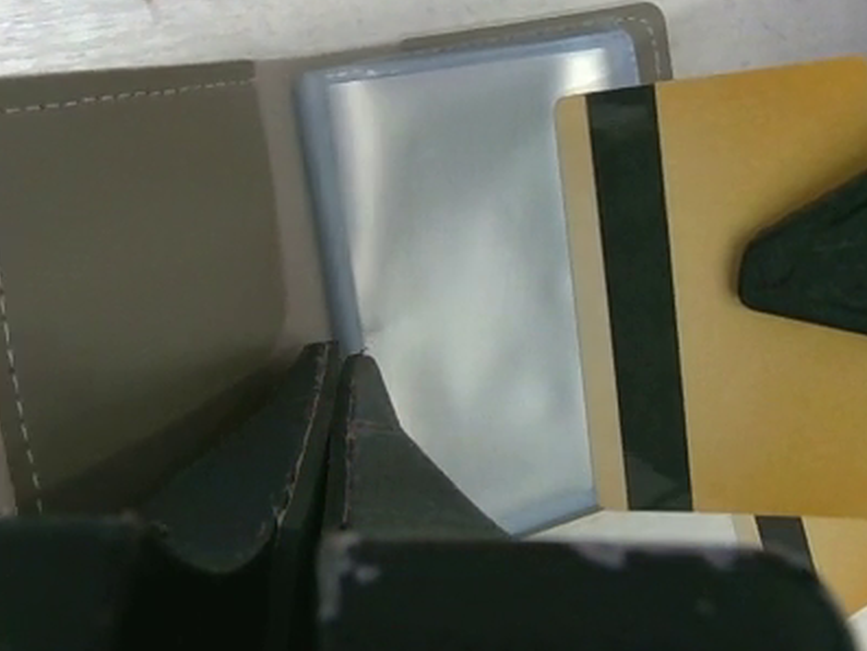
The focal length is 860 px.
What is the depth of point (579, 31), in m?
0.171
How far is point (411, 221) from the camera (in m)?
0.158
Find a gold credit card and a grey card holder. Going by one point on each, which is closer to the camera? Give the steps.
Gold credit card: at (726, 409), depth ≈ 16.3 cm
Grey card holder: at (127, 217), depth ≈ 13.9 cm
Comparison: 13.9 < 16.3
Answer: grey card holder
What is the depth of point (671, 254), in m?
0.162
